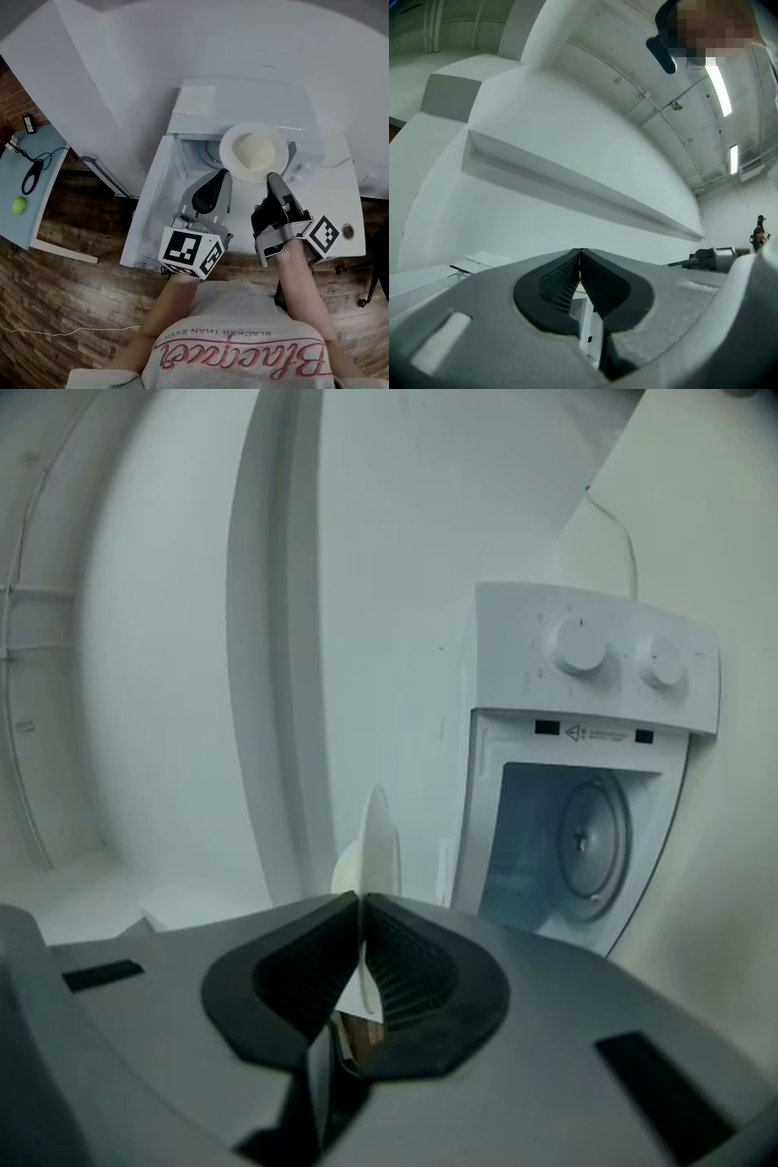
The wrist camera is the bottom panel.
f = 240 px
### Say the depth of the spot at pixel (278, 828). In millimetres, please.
659 mm

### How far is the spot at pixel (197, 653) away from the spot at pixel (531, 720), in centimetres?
67.2 cm

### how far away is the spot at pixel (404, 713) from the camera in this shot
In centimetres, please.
54.0 cm

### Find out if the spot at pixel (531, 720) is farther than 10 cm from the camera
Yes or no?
yes

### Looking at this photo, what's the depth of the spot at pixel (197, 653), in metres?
0.442 m

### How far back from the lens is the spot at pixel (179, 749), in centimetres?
54.1 cm

